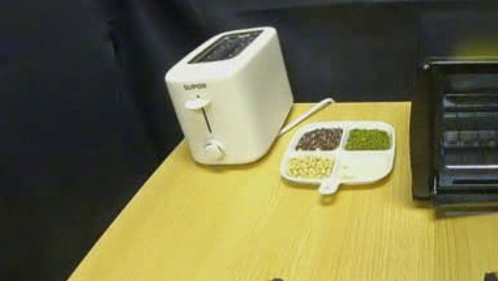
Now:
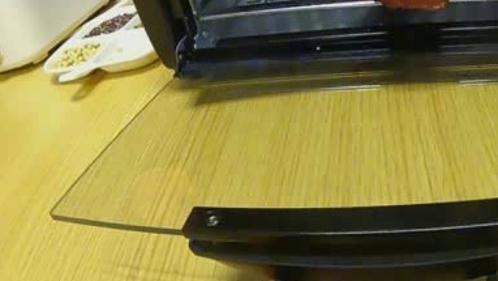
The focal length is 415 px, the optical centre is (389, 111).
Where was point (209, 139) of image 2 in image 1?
[459, 243]
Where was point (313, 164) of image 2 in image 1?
out of view
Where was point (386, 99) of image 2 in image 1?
out of view
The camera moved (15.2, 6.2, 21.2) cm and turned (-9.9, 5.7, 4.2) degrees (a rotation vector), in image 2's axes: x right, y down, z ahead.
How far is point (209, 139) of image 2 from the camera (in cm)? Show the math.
Same point in image 1: (459, 243)
Lens distortion: too large to triangulate
Depth by eye ≈ 23.8 cm
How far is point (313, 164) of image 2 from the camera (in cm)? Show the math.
Same point in image 1: out of view, so can't triangulate
Depth by eye ≈ 21.6 cm
